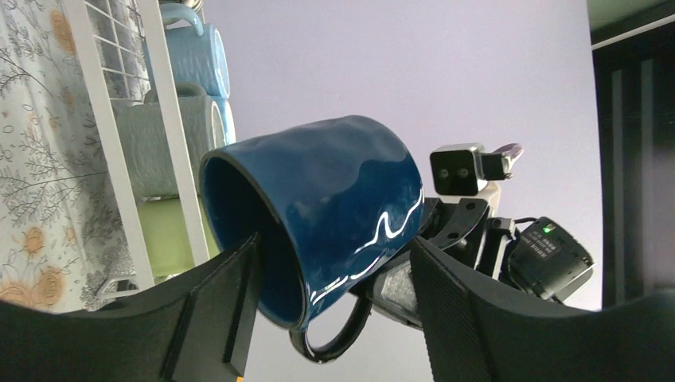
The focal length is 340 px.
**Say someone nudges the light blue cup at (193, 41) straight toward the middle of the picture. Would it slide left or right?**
Right

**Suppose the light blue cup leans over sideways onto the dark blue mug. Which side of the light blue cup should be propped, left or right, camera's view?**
Right

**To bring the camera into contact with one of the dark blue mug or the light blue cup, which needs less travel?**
The dark blue mug

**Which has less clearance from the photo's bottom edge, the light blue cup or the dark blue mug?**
The dark blue mug

